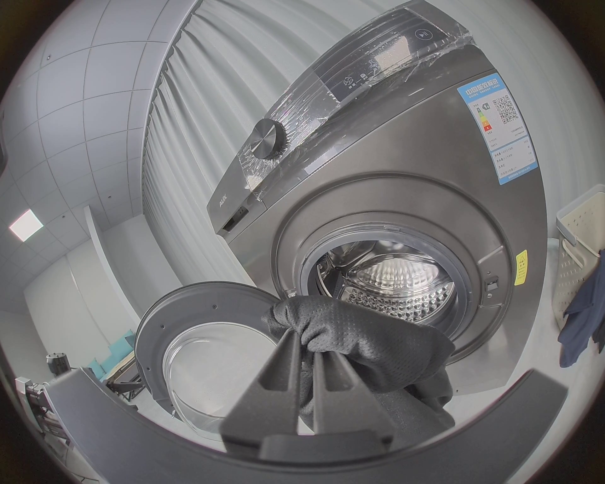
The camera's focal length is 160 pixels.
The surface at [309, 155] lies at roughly 198 mm from the camera.
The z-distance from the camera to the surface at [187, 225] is 1692 mm.
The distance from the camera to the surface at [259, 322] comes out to 334 mm.
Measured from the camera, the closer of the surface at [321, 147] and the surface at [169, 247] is the surface at [321, 147].
